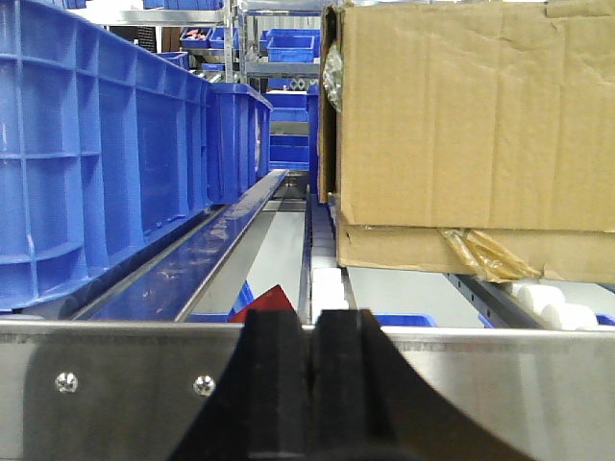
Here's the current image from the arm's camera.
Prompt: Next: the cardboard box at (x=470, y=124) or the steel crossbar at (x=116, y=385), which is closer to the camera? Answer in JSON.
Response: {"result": "steel crossbar"}

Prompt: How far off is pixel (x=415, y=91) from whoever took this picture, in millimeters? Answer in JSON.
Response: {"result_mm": 332}

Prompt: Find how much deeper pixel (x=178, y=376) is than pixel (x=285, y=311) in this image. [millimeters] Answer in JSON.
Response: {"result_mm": 72}

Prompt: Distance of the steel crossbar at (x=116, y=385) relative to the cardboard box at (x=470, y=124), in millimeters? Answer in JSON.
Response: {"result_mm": 271}

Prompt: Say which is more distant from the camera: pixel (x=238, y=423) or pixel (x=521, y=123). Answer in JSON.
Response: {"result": "pixel (x=521, y=123)"}

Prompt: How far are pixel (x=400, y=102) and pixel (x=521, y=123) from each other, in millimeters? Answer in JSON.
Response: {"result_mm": 83}

